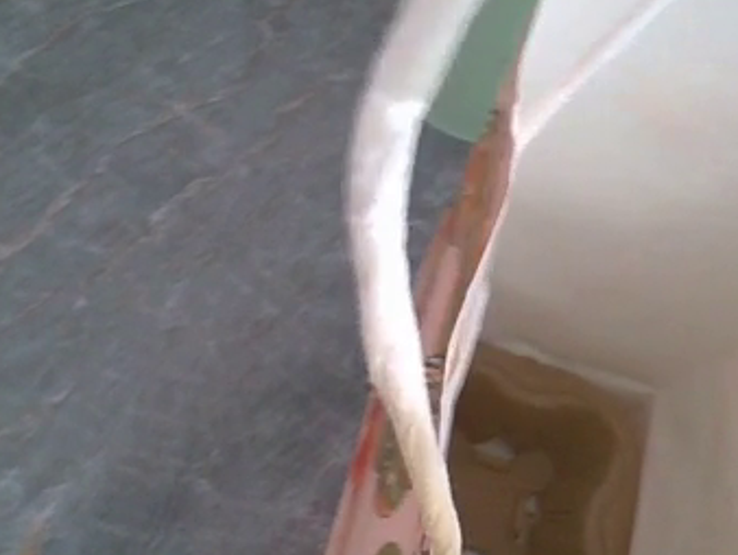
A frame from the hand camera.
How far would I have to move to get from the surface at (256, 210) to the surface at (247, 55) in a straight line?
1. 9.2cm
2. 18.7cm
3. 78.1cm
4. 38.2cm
1
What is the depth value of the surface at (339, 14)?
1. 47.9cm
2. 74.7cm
1
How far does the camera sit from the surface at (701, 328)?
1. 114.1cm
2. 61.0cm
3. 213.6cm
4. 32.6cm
4
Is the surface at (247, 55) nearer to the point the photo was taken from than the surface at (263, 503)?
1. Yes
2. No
2
